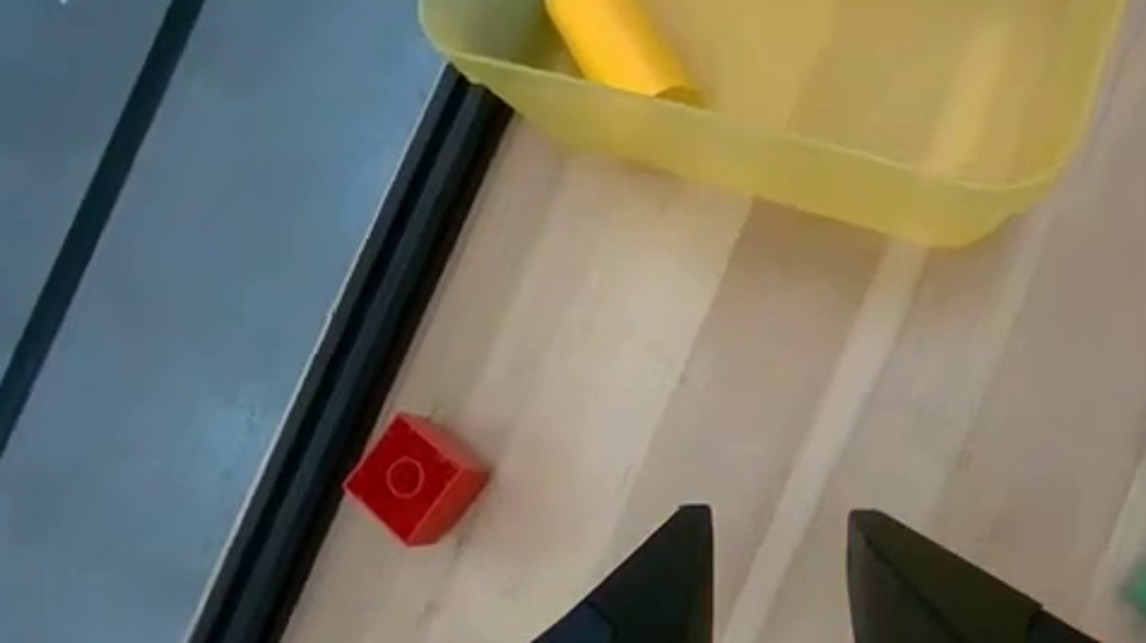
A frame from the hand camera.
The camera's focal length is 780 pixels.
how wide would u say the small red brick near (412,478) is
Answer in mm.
roughly 37 mm
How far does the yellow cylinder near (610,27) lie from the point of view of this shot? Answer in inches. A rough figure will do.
Roughly 10 in from the viewpoint.
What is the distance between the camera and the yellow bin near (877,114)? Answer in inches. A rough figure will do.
Roughly 10 in.
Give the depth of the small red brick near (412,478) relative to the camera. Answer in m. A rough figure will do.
It's 0.26 m away.
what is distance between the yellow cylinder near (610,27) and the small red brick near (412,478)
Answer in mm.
My estimate is 160 mm.
